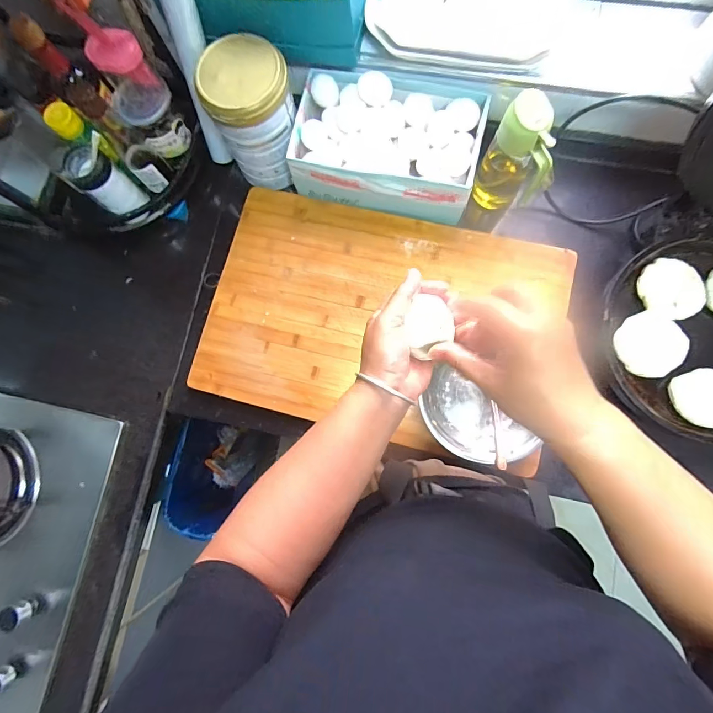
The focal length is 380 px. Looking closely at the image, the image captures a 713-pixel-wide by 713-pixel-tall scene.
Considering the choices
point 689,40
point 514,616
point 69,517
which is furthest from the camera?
point 69,517

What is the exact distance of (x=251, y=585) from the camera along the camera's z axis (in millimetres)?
315

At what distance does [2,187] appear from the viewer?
597 mm

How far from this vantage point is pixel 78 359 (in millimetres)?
673

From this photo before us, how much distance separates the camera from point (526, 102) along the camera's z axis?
47.3cm

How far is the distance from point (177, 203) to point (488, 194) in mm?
528

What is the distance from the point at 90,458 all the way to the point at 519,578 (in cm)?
66.5

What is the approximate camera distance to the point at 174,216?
0.66 m

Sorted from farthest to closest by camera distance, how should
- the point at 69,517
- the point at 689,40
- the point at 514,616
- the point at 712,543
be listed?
1. the point at 69,517
2. the point at 689,40
3. the point at 712,543
4. the point at 514,616

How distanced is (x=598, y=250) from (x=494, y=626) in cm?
60.4

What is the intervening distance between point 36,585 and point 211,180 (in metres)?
0.75

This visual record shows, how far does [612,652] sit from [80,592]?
74.8 centimetres

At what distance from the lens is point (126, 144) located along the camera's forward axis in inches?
23.24

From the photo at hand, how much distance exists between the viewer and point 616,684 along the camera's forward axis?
192 mm

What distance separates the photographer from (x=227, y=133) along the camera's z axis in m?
0.56

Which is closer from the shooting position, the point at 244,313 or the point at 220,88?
the point at 220,88

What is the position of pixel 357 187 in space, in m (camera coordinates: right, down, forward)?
(0.002, -0.259, 0.587)

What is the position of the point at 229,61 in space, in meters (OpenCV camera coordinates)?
(-0.171, -0.397, 0.514)

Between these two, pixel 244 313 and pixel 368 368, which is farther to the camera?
pixel 244 313

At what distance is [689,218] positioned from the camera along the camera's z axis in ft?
1.74

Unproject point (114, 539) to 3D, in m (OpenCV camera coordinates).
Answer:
(-0.398, 0.302, 0.627)

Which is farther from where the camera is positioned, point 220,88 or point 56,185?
point 56,185

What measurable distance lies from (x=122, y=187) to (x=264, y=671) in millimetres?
683
